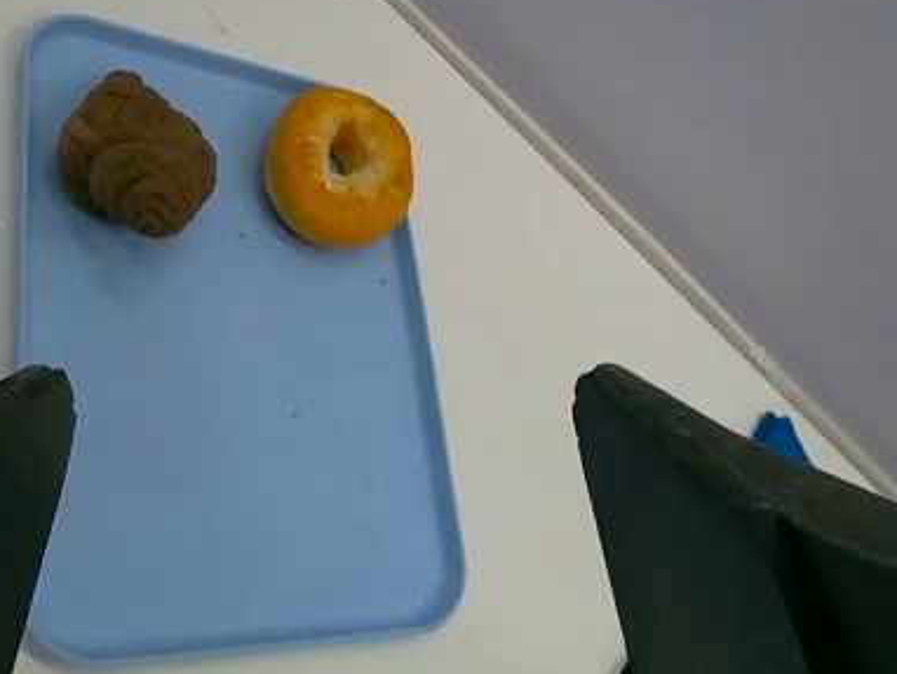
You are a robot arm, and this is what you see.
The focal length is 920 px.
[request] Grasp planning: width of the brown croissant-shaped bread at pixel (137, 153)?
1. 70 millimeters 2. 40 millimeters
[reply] 1
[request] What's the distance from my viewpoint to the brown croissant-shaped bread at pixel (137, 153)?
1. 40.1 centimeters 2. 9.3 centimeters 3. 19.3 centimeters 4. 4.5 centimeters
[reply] 1
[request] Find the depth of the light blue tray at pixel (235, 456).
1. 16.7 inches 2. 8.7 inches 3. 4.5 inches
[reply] 1
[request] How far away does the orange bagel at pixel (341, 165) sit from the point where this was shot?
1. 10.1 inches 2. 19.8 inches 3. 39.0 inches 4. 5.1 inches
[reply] 2
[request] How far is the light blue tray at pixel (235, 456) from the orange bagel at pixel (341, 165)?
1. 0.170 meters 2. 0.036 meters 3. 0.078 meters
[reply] 1
